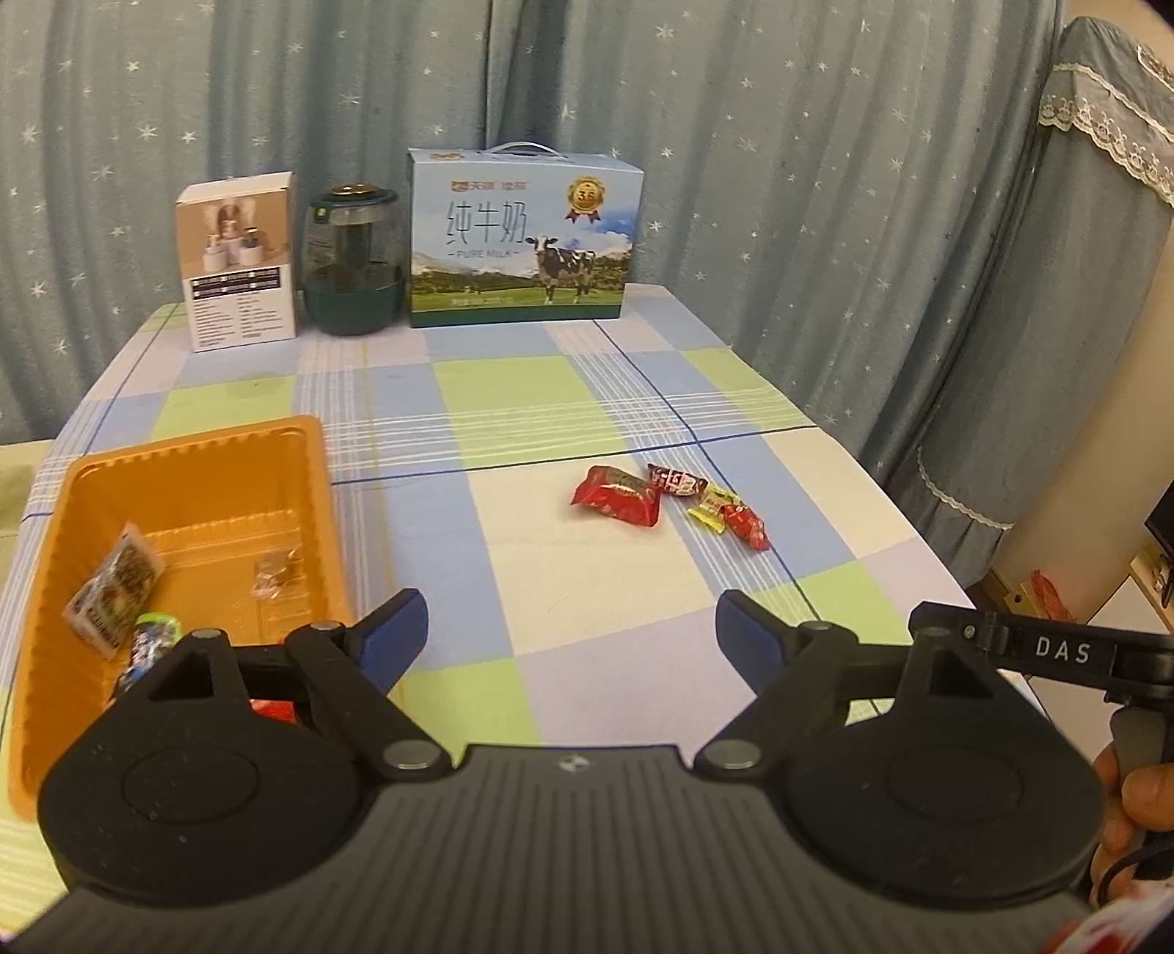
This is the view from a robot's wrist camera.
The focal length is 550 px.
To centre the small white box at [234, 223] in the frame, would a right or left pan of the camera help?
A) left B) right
A
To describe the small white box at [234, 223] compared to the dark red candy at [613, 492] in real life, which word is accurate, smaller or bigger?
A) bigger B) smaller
A
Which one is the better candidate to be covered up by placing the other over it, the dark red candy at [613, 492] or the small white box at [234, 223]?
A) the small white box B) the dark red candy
B
